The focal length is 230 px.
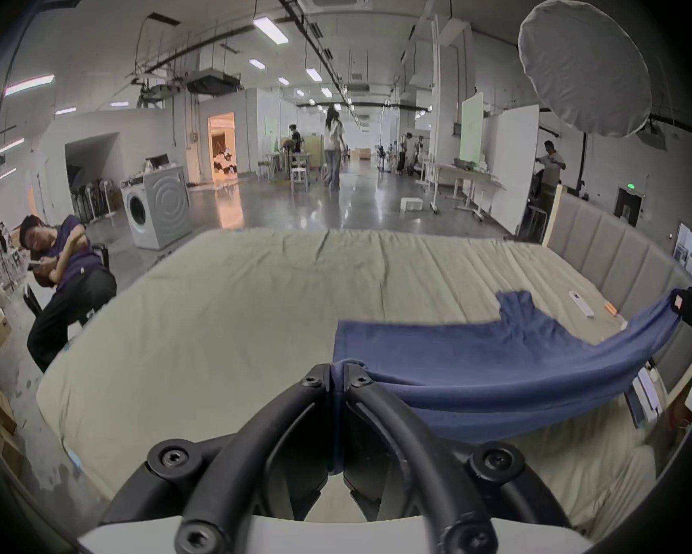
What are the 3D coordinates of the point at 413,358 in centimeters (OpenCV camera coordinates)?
(13.8, 16.7, 43.3)

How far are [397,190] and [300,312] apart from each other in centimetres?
466.1

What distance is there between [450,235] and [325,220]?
5.056 feet

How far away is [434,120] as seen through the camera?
4.663 meters

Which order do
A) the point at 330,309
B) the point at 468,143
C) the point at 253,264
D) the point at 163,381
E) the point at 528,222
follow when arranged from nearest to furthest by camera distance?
the point at 163,381 < the point at 330,309 < the point at 253,264 < the point at 528,222 < the point at 468,143

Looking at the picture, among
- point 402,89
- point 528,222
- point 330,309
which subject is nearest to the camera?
point 330,309

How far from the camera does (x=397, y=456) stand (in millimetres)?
52

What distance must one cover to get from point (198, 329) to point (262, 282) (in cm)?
24.3

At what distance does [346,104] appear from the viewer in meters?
5.695

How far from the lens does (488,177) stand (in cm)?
283.1

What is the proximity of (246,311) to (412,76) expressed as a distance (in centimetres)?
798.9

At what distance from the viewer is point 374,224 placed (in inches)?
105.09

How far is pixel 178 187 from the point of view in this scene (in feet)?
6.229

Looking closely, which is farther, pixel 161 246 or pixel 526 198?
pixel 526 198

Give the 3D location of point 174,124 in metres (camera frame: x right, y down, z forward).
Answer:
(-5.207, -4.644, 4.465)

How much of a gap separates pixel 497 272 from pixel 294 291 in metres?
0.743

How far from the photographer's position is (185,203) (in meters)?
2.071

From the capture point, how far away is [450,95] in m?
4.062

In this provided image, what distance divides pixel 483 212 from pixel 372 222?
2228mm

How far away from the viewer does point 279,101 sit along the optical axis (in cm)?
578.3

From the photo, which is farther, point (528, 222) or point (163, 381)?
point (528, 222)

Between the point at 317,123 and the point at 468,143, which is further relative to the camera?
the point at 317,123

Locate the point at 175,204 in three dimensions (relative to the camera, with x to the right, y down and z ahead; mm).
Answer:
(-1861, -782, 1912)
